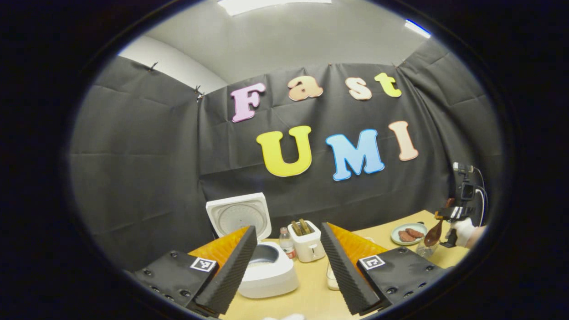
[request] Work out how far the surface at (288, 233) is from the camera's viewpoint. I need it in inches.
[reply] Looks like 24.9 inches.
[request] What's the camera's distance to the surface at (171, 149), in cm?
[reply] The camera is 84.3 centimeters from the surface at (171, 149).
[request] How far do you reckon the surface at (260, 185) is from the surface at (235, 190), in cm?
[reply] roughly 20.1 centimeters
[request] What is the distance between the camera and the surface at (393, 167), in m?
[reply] Close to 0.824 meters.
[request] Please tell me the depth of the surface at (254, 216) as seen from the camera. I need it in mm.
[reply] The depth is 618 millimeters.
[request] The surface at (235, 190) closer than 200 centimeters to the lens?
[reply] Yes
